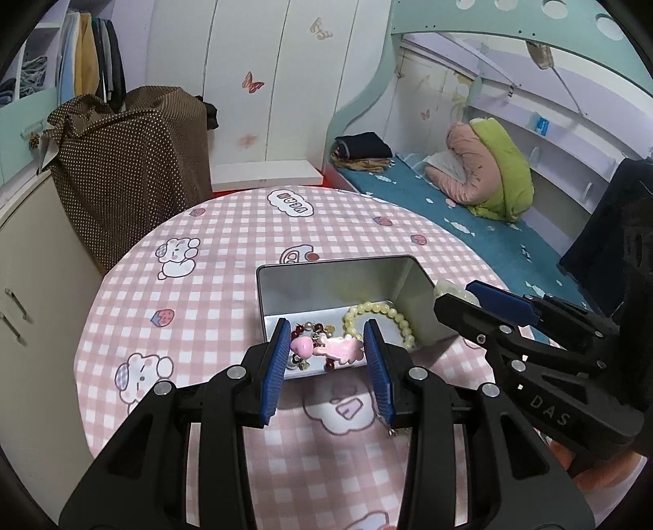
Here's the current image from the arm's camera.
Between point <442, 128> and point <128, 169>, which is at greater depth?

point <442, 128>

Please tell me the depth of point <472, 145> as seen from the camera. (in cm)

116.7

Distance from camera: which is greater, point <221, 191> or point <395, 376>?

point <221, 191>

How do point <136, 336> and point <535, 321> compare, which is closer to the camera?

point <535, 321>

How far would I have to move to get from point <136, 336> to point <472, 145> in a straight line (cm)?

161.5

